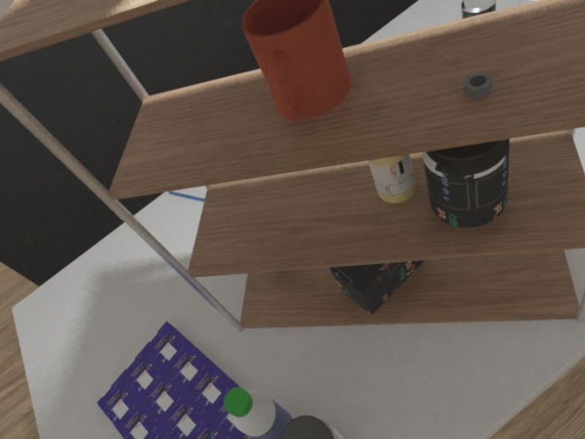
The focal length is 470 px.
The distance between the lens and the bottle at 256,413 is fifty-four centimetres.
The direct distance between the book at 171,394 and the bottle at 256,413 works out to twenty-three centimetres.
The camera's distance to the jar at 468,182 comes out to forty-six centimetres.
